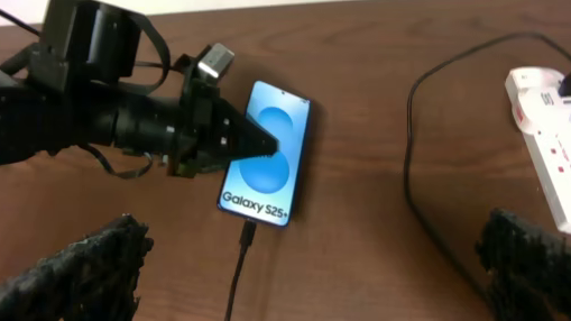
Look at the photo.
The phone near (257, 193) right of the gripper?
No
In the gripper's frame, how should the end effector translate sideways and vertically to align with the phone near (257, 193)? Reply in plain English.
The sideways and vertical offset from the gripper's axis to the phone near (257, 193) is 1.8 inches left and 5.8 inches down.
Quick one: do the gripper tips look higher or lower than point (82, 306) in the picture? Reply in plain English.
In the picture, the gripper tips appear higher than point (82, 306).
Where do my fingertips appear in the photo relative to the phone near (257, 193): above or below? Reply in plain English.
The fingertips appear below the phone near (257, 193) in the photo.
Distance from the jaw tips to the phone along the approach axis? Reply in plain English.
The forward offset of the phone from the gripper's fingertips along the tool axis is 8.9 inches.
